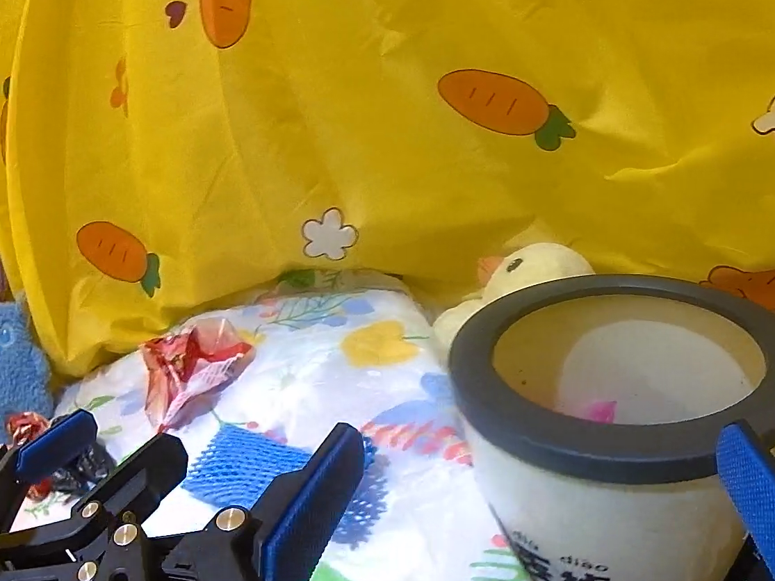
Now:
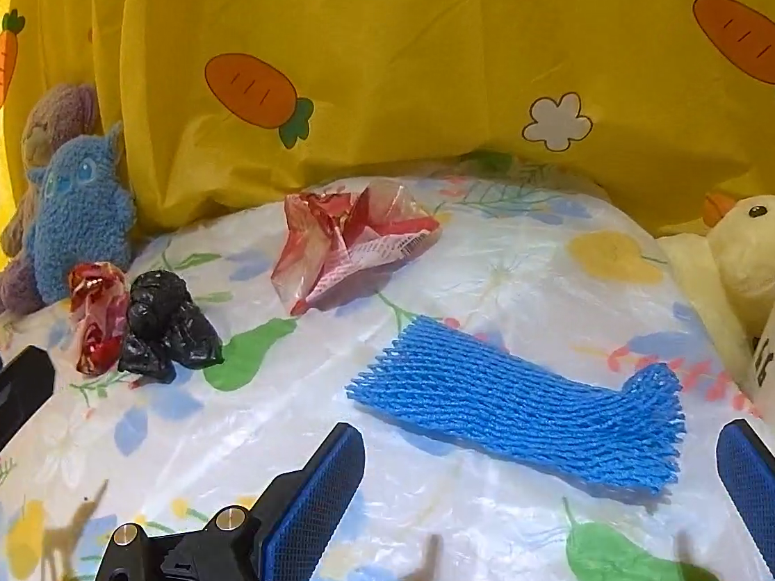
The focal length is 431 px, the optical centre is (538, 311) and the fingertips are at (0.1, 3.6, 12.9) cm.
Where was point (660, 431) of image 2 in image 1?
[368, 488]
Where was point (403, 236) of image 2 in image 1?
[224, 362]
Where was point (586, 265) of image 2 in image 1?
[353, 357]
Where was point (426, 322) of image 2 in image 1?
[229, 428]
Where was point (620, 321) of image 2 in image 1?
[374, 400]
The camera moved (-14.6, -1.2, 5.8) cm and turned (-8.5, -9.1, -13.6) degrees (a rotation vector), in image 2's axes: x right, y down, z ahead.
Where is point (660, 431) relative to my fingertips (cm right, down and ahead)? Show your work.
In image 1: (368, 488)
Lens distortion: too large to triangulate
Depth by eye ≈ 18.1 cm
Right of the camera ≈ 5.4 cm
Down from the camera ≈ 5.3 cm
Offset = (right, down, depth) - fingertips = (5.4, 5.3, 18.1) - (0.1, 3.6, 12.9) = (5.3, 1.7, 5.2) cm
If I closed now, would that point be between the fingertips? no
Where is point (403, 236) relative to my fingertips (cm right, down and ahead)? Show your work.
In image 1: (224, 362)
Lens distortion: too large to triangulate
Depth by eye ≈ 33.6 cm
Right of the camera ≈ -11.0 cm
Down from the camera ≈ -6.2 cm
Offset = (right, down, depth) - fingertips = (-11.0, -6.2, 33.6) - (0.1, 3.6, 12.9) = (-11.1, -9.8, 20.7) cm
If I closed now, would that point be between the fingertips? no
